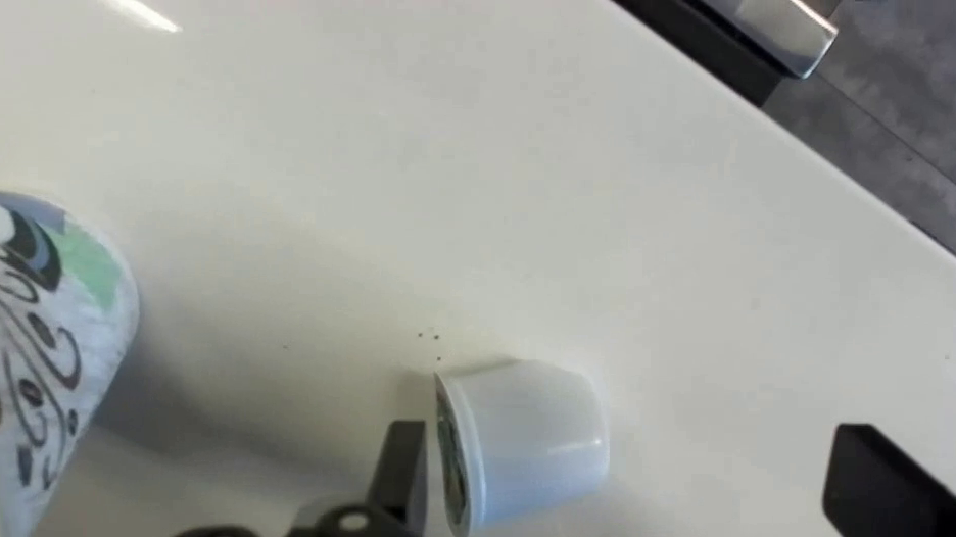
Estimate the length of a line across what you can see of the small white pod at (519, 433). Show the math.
Actual span ~ 4.7 cm
Endpoints: (507, 361), (533, 510)
Span in pixels = sqrt((533 - 507)**2 + (510 - 361)**2) = 151 px
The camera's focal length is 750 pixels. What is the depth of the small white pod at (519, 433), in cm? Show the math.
Distance = focal length * actual span / span in pixels = 750 * 4.7 / 151 = 23.3 cm
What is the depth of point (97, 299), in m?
0.185
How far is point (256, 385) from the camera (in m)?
0.236
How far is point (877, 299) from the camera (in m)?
0.243
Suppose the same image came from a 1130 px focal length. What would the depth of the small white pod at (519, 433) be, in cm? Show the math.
Distance = focal length * actual span / span in pixels = 1130 * 4.7 / 151 = 35.2 cm
